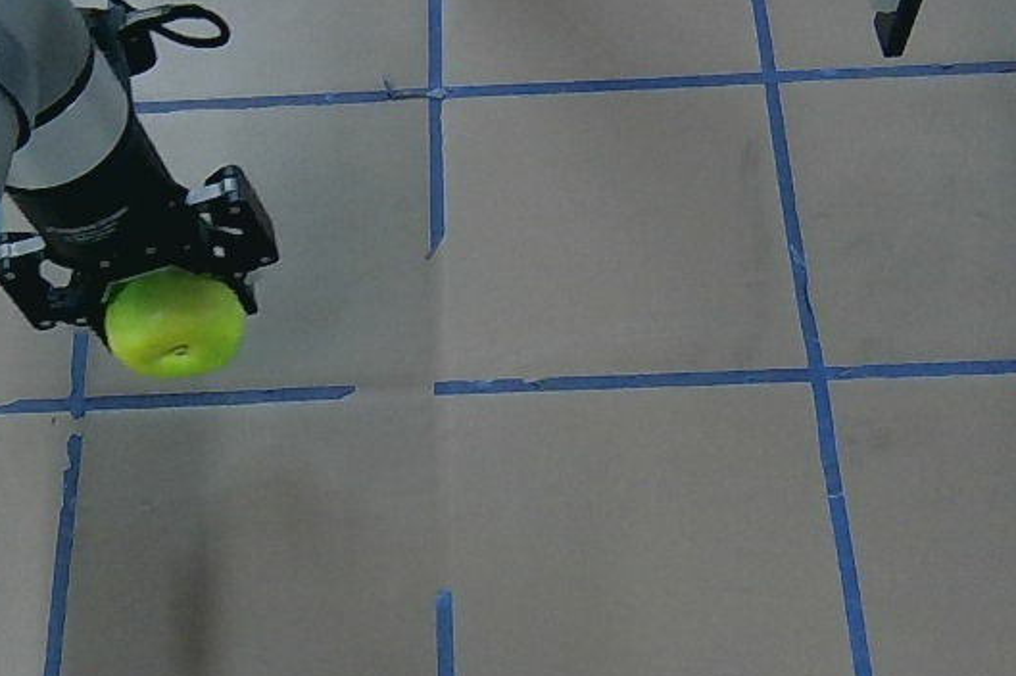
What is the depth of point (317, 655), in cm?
81.5
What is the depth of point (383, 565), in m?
0.83
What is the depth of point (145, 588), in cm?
83.6
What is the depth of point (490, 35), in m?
1.00
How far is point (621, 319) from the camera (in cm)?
89.8
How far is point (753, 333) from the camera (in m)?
0.89
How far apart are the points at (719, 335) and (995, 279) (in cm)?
19.1
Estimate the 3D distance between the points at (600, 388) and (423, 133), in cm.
23.6
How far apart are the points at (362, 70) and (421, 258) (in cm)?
16.6
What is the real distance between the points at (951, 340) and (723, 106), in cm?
23.2
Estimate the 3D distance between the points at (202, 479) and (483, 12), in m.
0.41
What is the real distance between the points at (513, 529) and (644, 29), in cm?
40.3
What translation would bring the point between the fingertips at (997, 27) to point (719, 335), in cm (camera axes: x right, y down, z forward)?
-4.5, 11.2, 31.9
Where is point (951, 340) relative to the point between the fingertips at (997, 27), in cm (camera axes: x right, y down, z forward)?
10.4, 11.7, 30.6
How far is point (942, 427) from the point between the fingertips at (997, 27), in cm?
34.6
